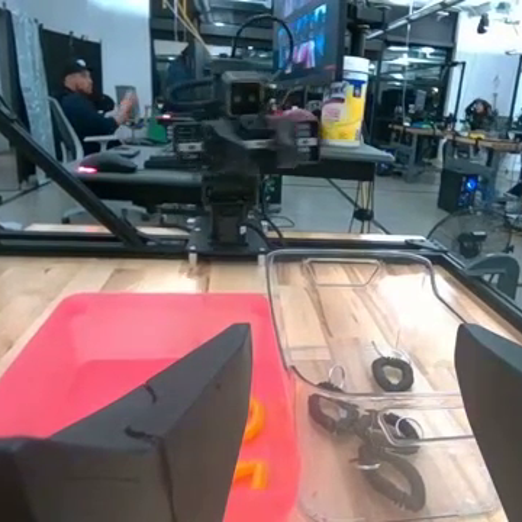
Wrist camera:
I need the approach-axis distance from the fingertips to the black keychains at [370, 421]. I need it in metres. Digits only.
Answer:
0.231
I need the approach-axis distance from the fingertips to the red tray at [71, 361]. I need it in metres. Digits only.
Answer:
0.267
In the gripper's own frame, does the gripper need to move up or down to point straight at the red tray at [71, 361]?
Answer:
down
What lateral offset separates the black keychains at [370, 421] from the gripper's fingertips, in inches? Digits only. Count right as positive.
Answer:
+1.5
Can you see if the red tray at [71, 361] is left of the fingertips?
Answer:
yes
